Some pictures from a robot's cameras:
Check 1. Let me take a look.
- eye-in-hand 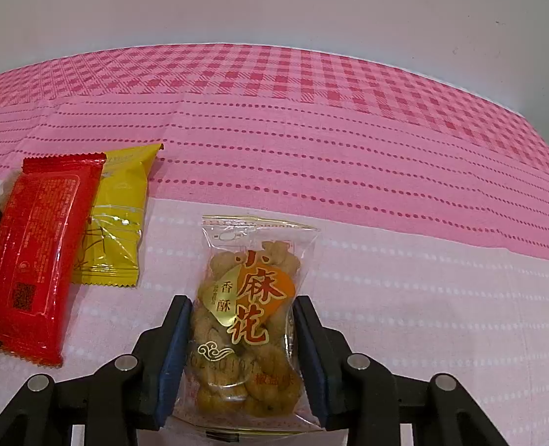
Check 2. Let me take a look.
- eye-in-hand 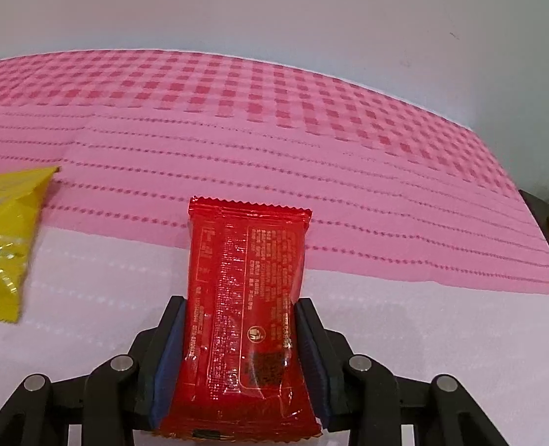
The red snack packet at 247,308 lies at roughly 0.113 meters from the camera.
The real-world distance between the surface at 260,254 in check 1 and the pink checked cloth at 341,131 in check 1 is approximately 0.146 meters.
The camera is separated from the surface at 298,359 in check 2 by 0.103 meters.
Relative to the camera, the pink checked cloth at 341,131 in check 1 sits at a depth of 0.227 meters.
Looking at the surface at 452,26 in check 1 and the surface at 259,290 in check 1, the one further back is the surface at 452,26 in check 1.
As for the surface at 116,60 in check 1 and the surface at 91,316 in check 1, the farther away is the surface at 116,60 in check 1.
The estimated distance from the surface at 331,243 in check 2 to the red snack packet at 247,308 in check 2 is 0.075 meters.
